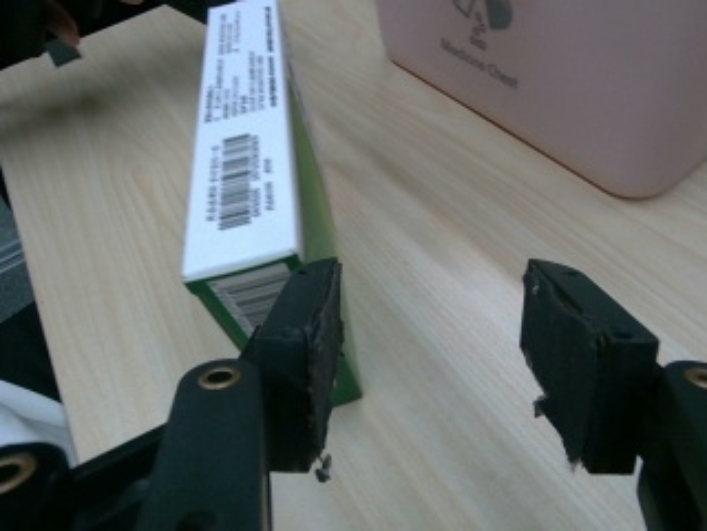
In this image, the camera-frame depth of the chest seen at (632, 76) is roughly 173 mm.
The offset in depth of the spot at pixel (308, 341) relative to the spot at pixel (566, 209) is -147 mm.
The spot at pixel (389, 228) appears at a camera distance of 233 mm.
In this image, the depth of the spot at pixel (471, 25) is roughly 229 mm.
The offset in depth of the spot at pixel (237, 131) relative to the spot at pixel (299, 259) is 29 mm.
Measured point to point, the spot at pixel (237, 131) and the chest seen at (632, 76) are 147 mm apart.
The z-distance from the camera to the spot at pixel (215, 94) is 155 mm.
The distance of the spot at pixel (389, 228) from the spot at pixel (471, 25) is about 107 mm.
